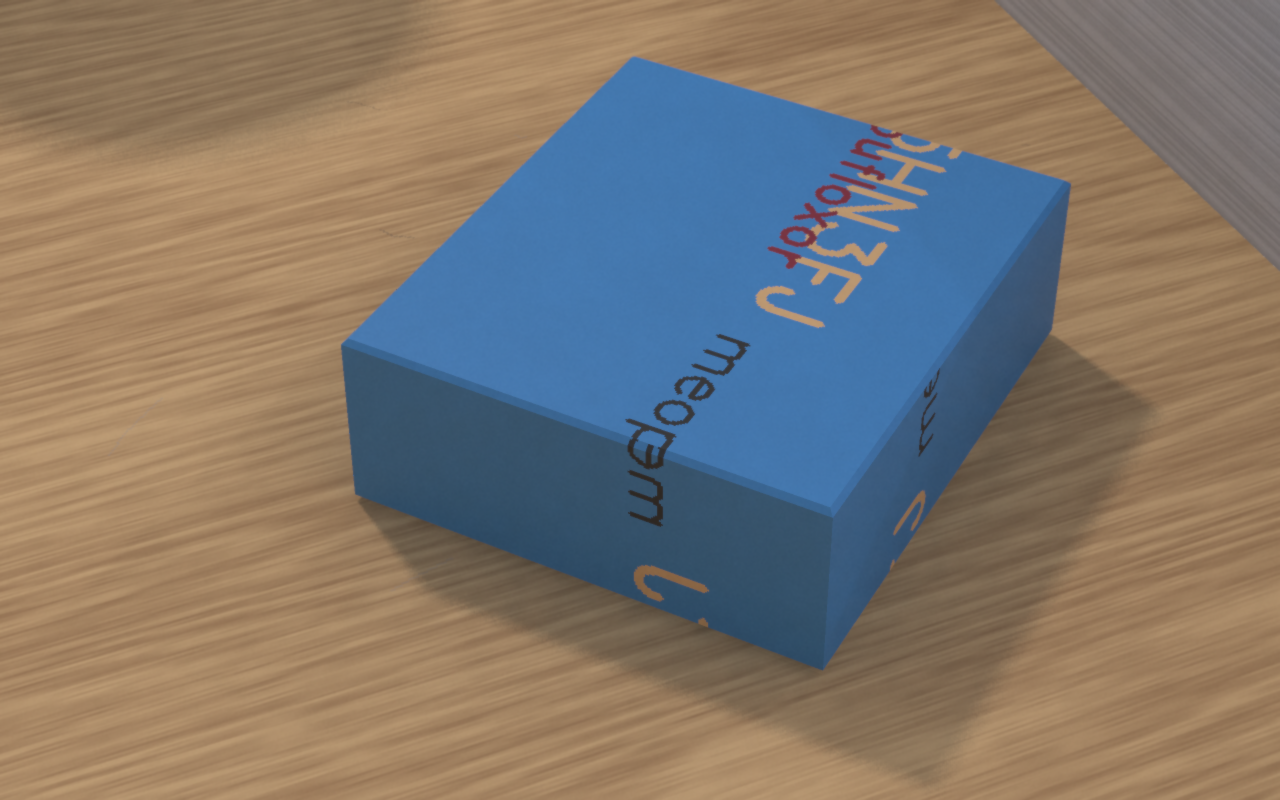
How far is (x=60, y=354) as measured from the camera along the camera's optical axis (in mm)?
391

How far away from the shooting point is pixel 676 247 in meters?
0.36

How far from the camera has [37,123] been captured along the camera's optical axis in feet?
1.44

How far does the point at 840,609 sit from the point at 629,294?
5.4cm

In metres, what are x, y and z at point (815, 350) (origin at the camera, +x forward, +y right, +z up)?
(0.345, 0.024, 0.007)

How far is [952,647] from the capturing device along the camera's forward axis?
342mm

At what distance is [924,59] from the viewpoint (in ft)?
1.50

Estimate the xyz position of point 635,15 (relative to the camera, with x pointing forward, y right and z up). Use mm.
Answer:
(468, -1, 71)

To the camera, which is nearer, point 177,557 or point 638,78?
point 177,557

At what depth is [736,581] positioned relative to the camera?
0.34 metres

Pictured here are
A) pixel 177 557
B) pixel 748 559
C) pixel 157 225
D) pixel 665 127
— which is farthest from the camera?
pixel 157 225

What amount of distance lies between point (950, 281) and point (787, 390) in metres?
0.03

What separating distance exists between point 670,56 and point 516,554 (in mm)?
133

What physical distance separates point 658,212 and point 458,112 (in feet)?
0.27

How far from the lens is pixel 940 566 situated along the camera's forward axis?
13.96 inches

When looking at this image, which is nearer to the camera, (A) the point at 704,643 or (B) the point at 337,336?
(A) the point at 704,643

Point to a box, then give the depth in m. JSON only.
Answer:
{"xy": [710, 352], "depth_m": 0.345}

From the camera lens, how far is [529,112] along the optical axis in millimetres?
443
